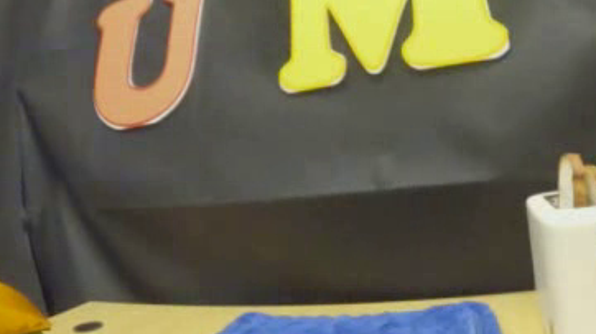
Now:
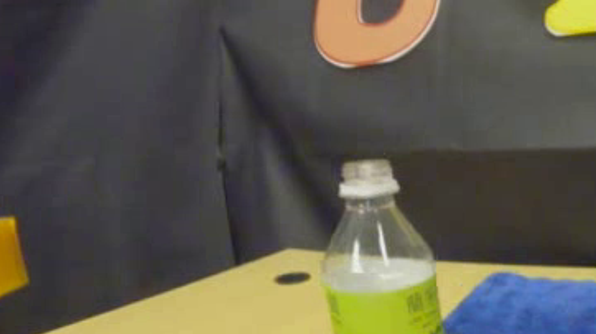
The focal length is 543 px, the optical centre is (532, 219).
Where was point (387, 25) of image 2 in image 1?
[152, 88]
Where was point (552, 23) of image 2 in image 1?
[284, 81]
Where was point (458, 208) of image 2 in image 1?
[228, 255]
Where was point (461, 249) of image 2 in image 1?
[231, 292]
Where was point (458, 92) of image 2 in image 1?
[209, 149]
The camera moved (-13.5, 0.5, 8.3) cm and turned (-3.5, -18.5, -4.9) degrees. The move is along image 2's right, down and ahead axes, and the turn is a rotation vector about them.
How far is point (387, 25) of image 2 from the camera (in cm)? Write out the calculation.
Same point in image 1: (152, 88)
Lens distortion: too large to triangulate
Depth by eye ≈ 86.1 cm
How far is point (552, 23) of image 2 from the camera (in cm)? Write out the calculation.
Same point in image 1: (284, 81)
Lens distortion: too large to triangulate
Depth by eye ≈ 74.6 cm
